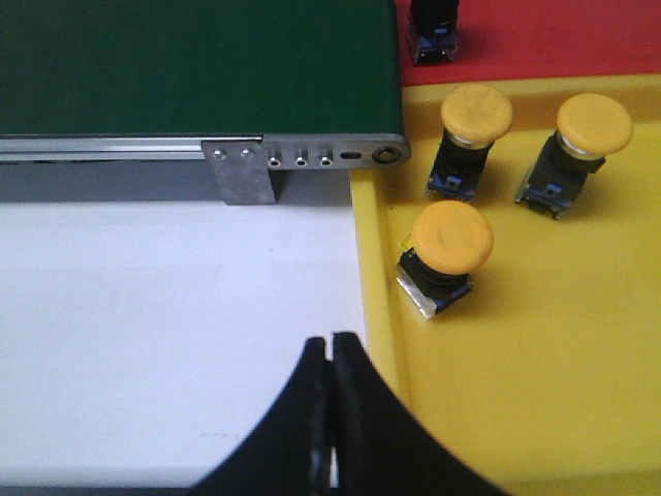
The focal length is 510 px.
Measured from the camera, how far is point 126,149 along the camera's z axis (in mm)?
282

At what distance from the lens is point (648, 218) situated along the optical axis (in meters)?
0.323

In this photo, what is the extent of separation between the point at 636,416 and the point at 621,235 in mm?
108

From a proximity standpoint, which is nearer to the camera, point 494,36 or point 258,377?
point 258,377

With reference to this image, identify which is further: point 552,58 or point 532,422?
point 552,58

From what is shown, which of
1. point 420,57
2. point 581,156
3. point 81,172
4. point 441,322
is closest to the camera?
point 581,156

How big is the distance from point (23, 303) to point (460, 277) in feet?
0.847

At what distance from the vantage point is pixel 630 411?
27.4cm

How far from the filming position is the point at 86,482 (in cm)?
26.8

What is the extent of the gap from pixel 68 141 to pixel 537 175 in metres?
0.266

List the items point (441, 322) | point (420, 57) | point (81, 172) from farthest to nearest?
1. point (420, 57)
2. point (81, 172)
3. point (441, 322)

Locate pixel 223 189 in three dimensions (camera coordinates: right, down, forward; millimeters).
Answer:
(-65, -29, 318)

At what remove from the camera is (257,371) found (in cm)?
29.0

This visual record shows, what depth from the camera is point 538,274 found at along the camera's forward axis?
309mm

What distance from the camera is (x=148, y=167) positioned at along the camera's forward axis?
35.1 centimetres

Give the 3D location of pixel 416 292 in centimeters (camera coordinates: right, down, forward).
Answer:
(5.2, 3.3, 29.3)

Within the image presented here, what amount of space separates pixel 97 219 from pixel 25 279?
2.17 inches

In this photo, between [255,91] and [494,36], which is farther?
[494,36]

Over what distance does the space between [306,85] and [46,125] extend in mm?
143

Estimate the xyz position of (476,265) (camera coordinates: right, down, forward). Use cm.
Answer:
(6.9, 1.3, 23.6)

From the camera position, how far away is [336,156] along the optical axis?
283mm

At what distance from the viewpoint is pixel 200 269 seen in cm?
31.8

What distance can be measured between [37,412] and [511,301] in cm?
27.6
